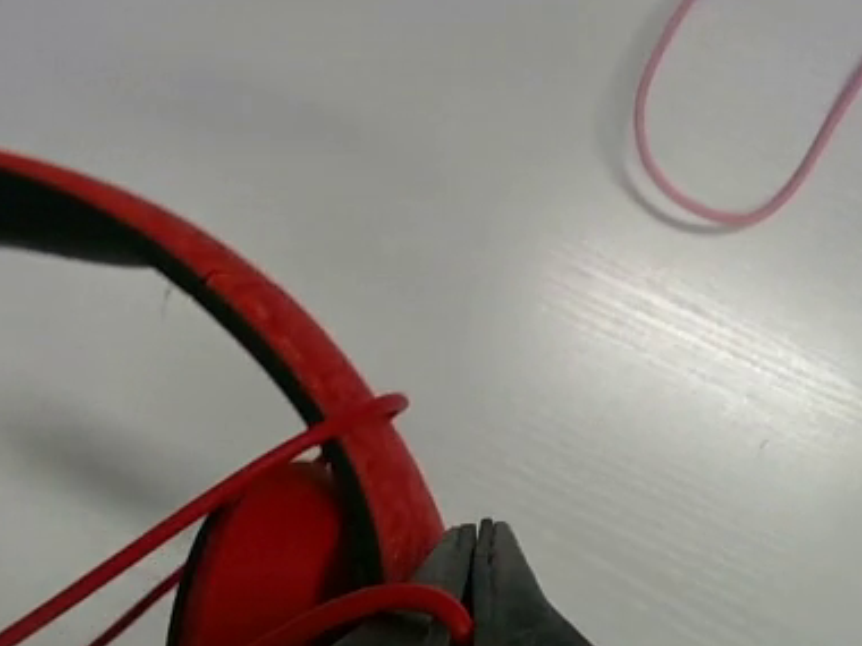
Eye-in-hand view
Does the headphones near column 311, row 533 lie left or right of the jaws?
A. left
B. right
A

